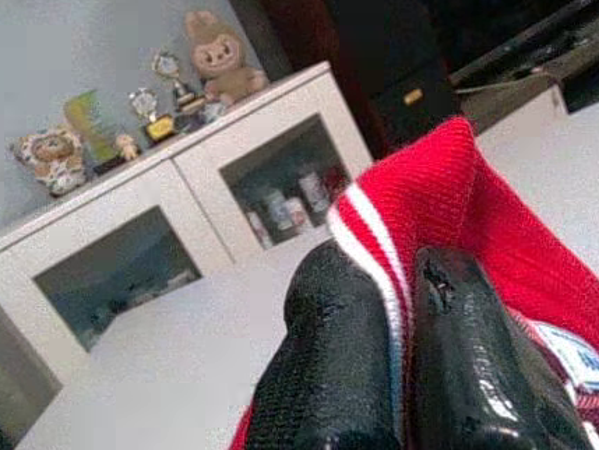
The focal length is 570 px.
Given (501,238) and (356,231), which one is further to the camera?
(501,238)

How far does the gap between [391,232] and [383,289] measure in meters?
0.01

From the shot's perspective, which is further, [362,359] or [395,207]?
[395,207]

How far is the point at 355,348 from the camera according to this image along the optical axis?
0.215ft

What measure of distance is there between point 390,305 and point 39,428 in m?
0.76

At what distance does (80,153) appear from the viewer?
1353 mm

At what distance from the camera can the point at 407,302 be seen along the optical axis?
3.05 inches

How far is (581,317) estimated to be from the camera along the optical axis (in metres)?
0.12

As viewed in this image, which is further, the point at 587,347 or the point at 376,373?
the point at 587,347

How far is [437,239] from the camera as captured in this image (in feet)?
0.31

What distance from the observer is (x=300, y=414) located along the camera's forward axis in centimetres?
6.0

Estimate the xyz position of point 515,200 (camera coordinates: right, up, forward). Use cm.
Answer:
(4.9, 0.5, 12.3)

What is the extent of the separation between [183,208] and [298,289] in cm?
106.7

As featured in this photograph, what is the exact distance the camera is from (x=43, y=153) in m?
1.34

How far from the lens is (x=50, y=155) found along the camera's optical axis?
1343 millimetres

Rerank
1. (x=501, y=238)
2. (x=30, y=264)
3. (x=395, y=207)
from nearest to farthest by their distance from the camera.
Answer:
(x=395, y=207)
(x=501, y=238)
(x=30, y=264)

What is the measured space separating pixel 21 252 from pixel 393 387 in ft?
3.54

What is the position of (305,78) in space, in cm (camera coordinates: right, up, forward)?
(1.4, 30.7, 119.1)

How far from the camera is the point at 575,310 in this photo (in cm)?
12.1

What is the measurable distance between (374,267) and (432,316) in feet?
0.04

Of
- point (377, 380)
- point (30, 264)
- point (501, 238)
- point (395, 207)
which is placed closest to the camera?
point (377, 380)

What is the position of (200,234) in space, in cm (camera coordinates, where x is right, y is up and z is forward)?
(-19.5, -1.9, 113.9)
